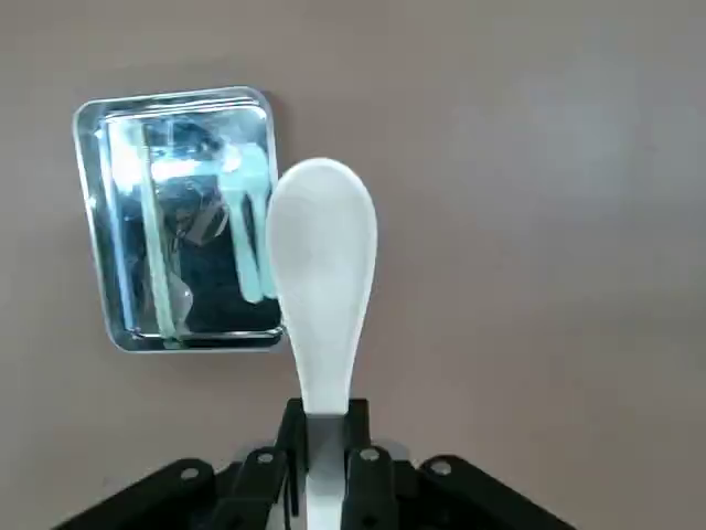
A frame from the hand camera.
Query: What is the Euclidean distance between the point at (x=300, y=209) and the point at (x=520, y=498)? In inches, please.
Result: 4.0
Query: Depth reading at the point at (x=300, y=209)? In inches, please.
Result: 5.6
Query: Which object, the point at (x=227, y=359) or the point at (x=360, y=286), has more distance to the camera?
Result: point at (x=227, y=359)
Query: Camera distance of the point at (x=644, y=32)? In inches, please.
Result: 14.7
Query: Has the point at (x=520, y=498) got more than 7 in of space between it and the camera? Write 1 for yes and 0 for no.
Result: 0
